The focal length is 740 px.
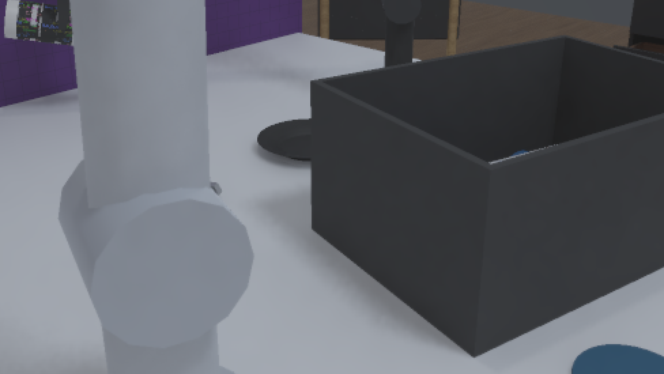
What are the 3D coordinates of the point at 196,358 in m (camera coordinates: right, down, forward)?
(-0.083, 0.104, 0.464)

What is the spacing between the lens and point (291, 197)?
88.3cm

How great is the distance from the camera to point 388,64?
3.553 feet

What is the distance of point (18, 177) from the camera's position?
0.93 meters

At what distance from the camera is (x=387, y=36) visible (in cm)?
106.8

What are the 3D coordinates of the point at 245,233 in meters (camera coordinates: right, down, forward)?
(-0.049, 0.026, 0.425)

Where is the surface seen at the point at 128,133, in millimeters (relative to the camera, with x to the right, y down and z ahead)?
(-106, -28, 389)

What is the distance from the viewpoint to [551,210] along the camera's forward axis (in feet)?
1.98

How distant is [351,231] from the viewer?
74.0 centimetres

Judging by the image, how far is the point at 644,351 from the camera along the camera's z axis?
2.024ft

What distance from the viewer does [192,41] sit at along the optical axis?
1.271 ft

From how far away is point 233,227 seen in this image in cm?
41.9
